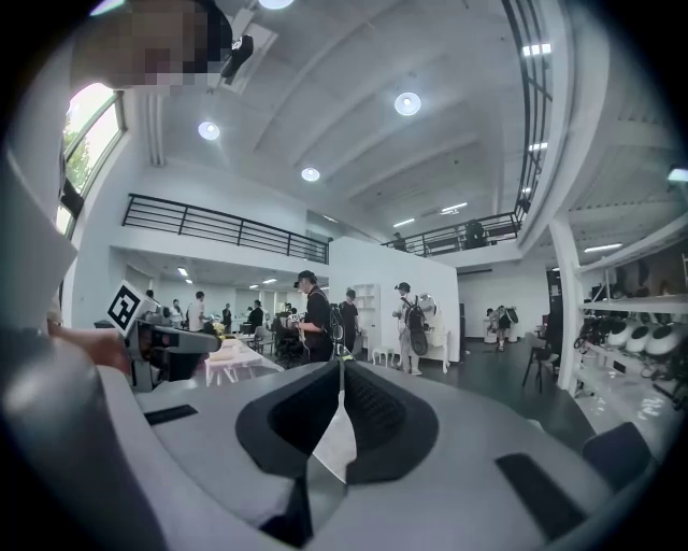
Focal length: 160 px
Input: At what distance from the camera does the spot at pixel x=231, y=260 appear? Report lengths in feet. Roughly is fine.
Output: 11 feet
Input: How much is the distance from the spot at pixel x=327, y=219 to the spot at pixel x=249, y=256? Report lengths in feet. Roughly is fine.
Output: 13 feet
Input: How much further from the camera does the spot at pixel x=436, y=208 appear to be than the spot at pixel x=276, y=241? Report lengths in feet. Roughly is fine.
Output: 7 feet
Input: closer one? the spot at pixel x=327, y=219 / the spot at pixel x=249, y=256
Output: The spot at pixel x=249, y=256
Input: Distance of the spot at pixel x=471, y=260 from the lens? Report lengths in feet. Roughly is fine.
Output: 12 feet
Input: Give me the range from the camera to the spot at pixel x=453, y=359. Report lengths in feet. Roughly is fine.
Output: 9 feet
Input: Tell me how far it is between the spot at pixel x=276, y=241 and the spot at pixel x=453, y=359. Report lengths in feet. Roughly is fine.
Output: 17 feet
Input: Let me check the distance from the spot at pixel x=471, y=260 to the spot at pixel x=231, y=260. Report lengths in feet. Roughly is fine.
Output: 20 feet
